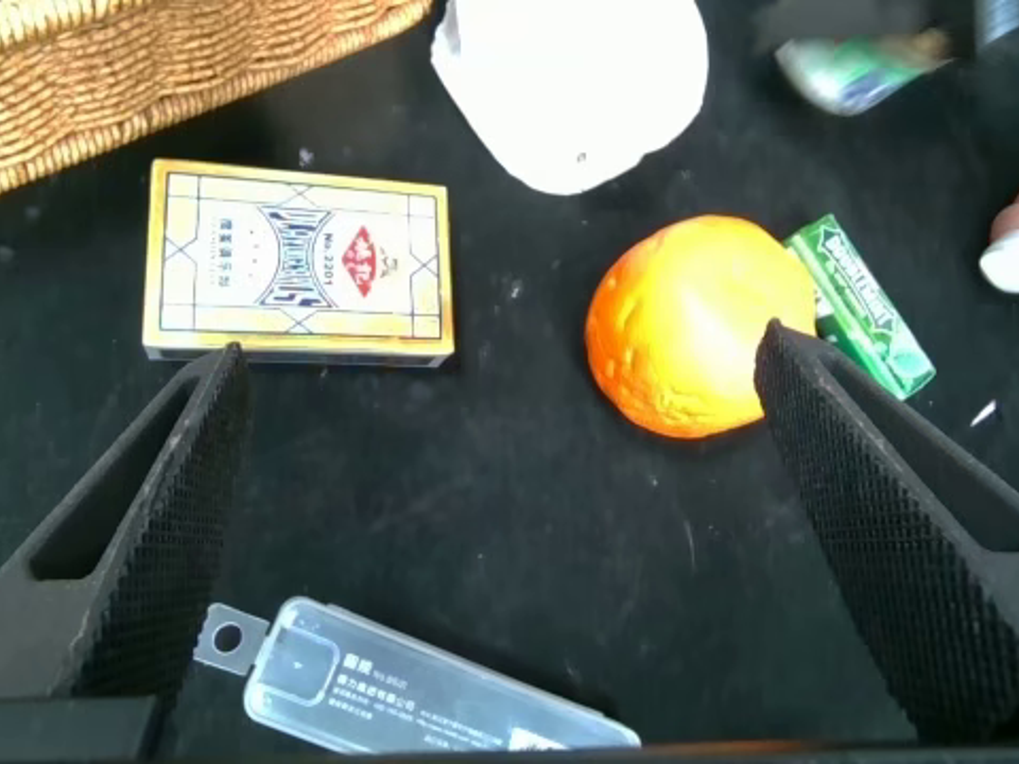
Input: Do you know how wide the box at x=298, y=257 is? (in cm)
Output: About 6.3 cm
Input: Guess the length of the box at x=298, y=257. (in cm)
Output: About 9.4 cm
